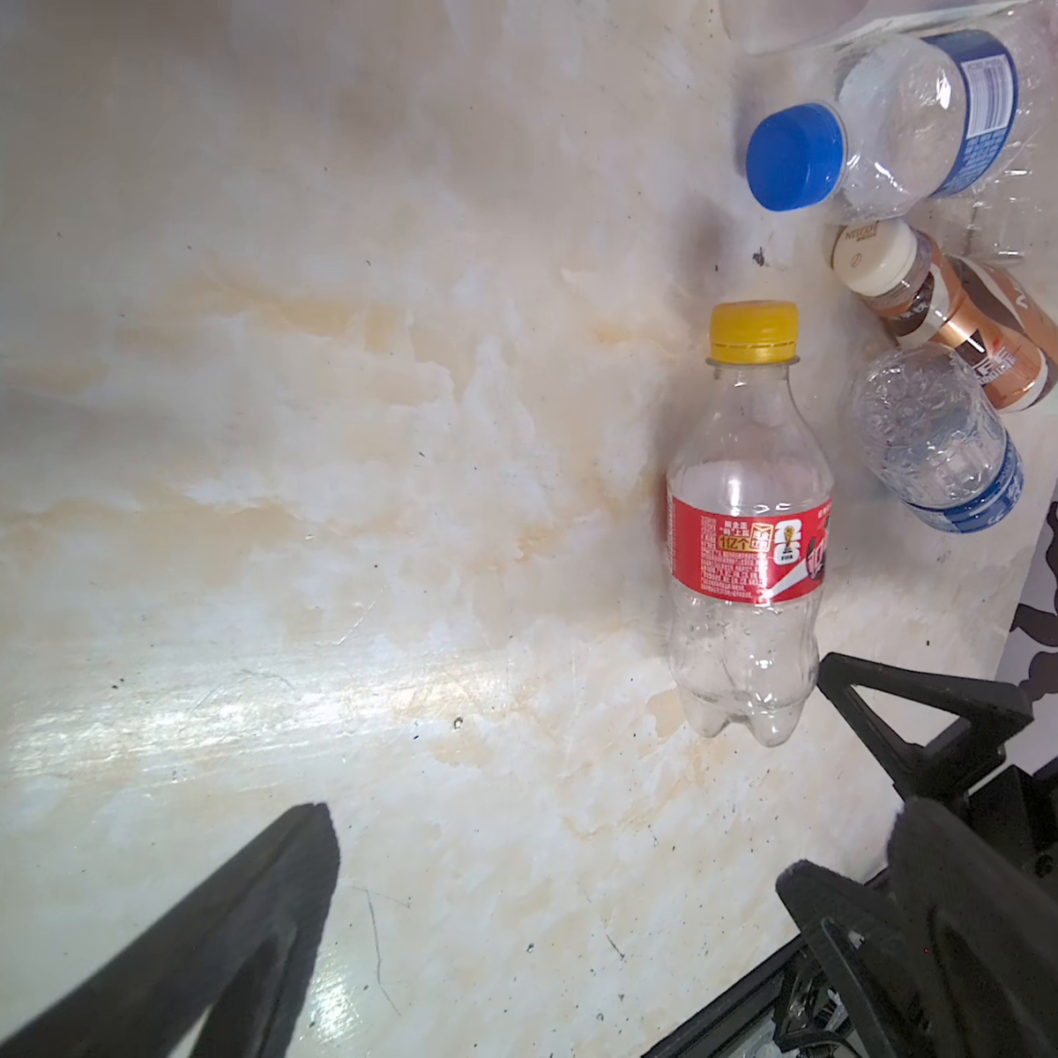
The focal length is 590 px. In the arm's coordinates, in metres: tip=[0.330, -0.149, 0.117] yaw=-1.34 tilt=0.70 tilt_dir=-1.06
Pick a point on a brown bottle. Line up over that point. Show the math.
Brown bottle: pixel (942, 299)
Spot straight below the gripper: (369, 602)
Error right in the image ≈ 0.259 m
Error up in the image ≈ 0.084 m
Image right, in the arm's axes = (cos(yaw), sin(yaw)) = (cos(-1.34), sin(-1.34)) = (0.229, -0.973)
Image up, in the arm's axes = (-sin(yaw), cos(yaw)) = (0.973, 0.229)
Move = error right × image right + error up × image up = 0.259 × (0.229, -0.973) + 0.084 × (0.973, 0.229) = (0.141, -0.233) m
New position = tip + move = (0.330, -0.149) + (0.141, -0.233) = (0.471, -0.382) m
Length of the move = √(0.141² + (-0.233)²) = 0.272 m
Lined up before the move (within 0.02 m)? 0.272 ≥ 0.02, so no
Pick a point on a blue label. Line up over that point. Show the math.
Blue label: pixel (983, 512)
Spot straight below the gripper: (369, 602)
Error right in the image ≈ 0.313 m
Error up in the image ≈ -0.021 m, ignoring height (the point only appears above the landing spot because of the viewpoint)
Image right, in the arm's axes = (cos(yaw), sin(yaw)) = (cos(-1.34), sin(-1.34)) = (0.229, -0.973)
Image up, in the arm's axes = (-sin(yaw), cos(yaw)) = (0.973, 0.229)
Move = error right × image right + error up × image up = 0.313 × (0.229, -0.973) + (-0.021) × (0.973, 0.229) = (0.051, -0.309) m
New position = tip + move = (0.330, -0.149) + (0.051, -0.309) = (0.381, -0.458) m
Length of the move = √(0.051² + (-0.309)²) = 0.313 m
Lined up before the move (within 0.02 m)? 0.313 ≥ 0.02, so no
